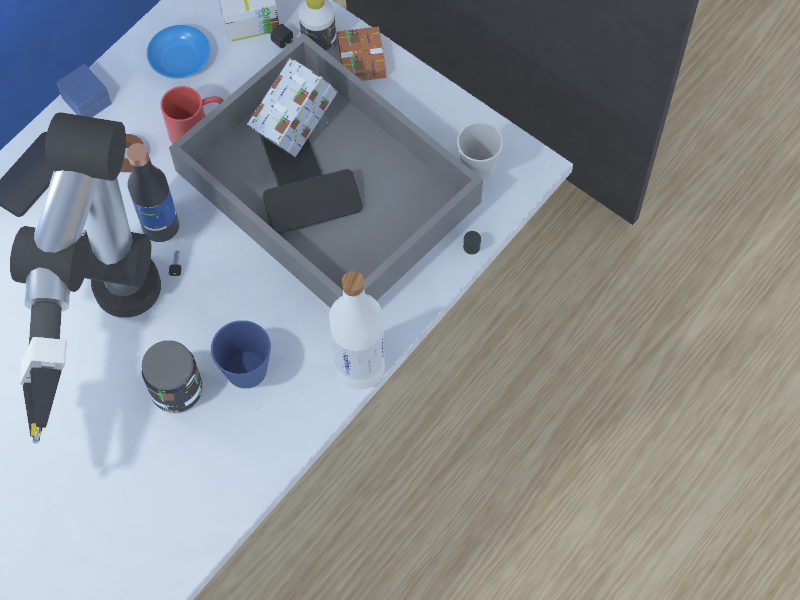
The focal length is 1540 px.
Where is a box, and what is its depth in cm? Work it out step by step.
Location: (292, 107)
Opposite edges: (271, 140), (314, 73)
Span in the image = √((314 − 271)² + (140 − 73)²) = 80 px
Actual span ≈ 12.6 cm
Depth = focal length × actual span / span in the image = 1540 × 12.6 / 80 = 242.6 cm
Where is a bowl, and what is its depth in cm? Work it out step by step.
Location: (178, 51)
Opposite edges: (147, 52), (209, 52)
Span in the image = 209 − 147 = 62 px
Actual span ≈ 10.4 cm
Depth = focal length × actual span / span in the image = 1540 × 10.4 / 62 = 258.3 cm
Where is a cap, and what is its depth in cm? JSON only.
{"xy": [472, 242], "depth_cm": 242.2}
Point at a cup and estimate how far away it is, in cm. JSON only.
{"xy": [480, 148], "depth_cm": 250.2}
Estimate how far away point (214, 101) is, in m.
2.487
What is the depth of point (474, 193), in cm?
243.1
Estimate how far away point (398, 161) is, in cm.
251.6
